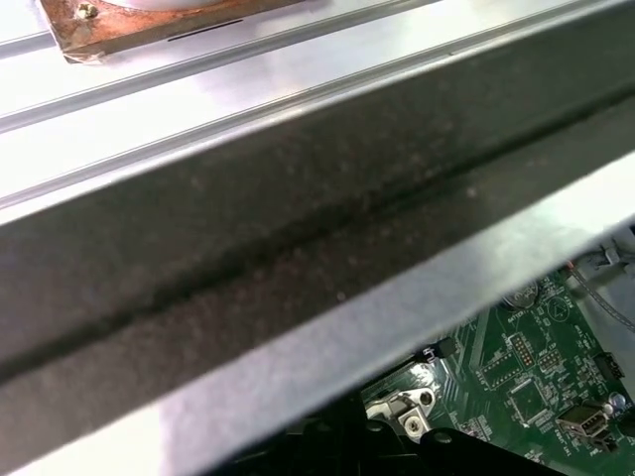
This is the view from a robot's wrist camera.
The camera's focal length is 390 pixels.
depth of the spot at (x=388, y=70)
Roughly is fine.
24 cm

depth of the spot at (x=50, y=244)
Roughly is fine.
2 cm

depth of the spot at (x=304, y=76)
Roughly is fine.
23 cm

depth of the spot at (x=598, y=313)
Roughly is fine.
21 cm

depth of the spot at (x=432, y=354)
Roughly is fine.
17 cm

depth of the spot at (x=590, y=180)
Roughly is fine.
3 cm

